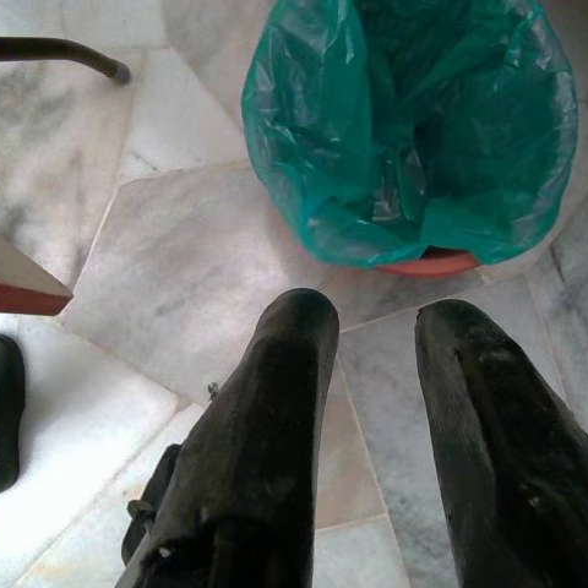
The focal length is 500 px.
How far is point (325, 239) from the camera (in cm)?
37.8
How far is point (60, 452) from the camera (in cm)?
61.8
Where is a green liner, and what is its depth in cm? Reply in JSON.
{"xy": [417, 123], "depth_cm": 58.5}
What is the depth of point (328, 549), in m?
0.646
